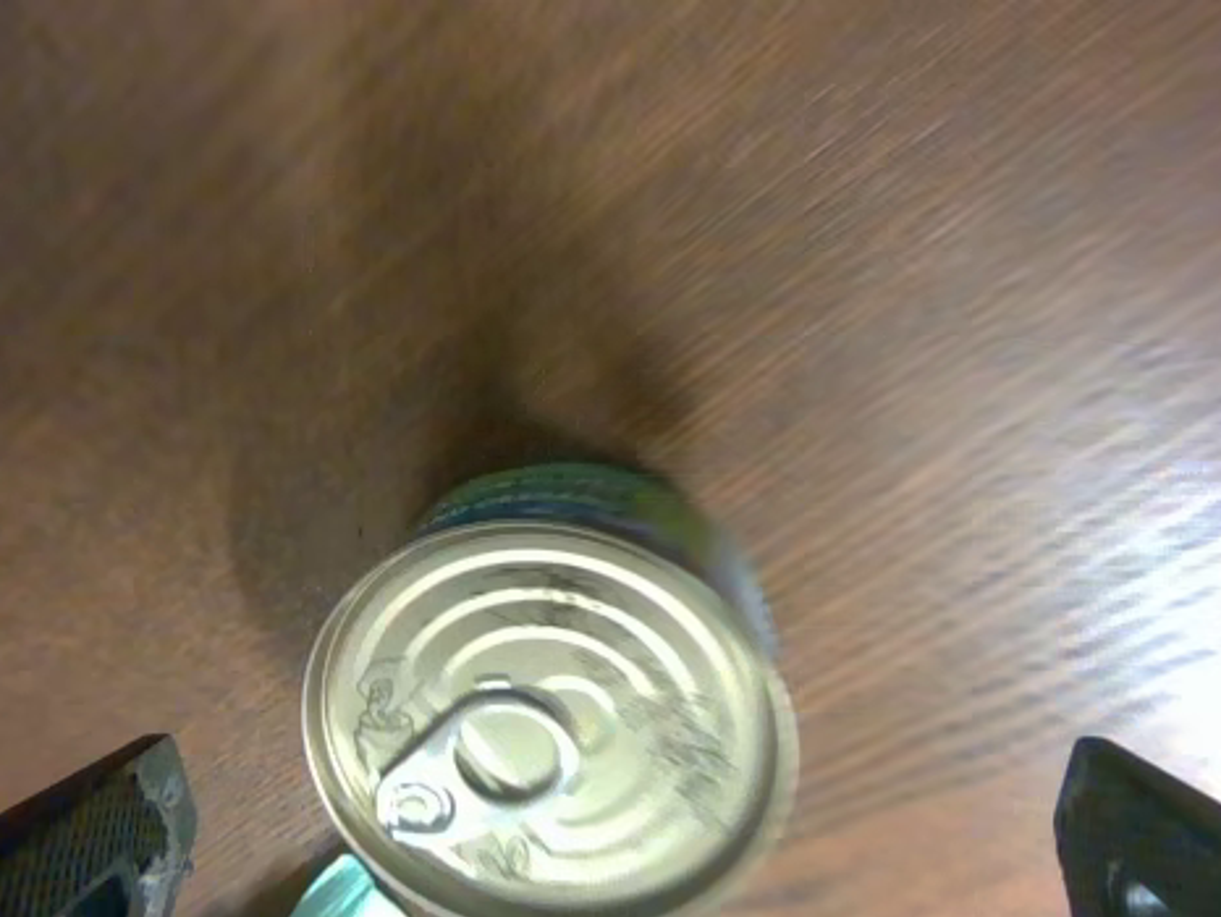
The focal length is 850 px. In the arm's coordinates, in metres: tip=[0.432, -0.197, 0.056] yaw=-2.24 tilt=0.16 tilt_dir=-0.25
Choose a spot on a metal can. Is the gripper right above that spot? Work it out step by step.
Metal can: at (551, 750)
Spot straight below the gripper: (643, 646)
Offset right in the picture ≈ -0.014 m
Offset up in the picture ≈ -0.019 m
Picture right, in the arm's axes = (cos(yaw), sin(yaw)) = (cos(-2.24), sin(-2.24)) = (-0.620, -0.784)
Picture up, in the arm's axes = (-sin(yaw), cos(yaw)) = (0.784, -0.620)
Move = offset right × picture right + offset up × picture up = -0.014 × (-0.620, -0.784) + (-0.019) × (0.784, -0.620) = (-0.006, 0.023) m
Target = tip + move = (0.432, -0.197) + (-0.006, 0.023) = (0.426, -0.174) m
Distance to move = √((-0.006)² + 0.023²) = 0.024 m
Lined up (within 0.02 m)? 0.024 ≥ 0.02, so no
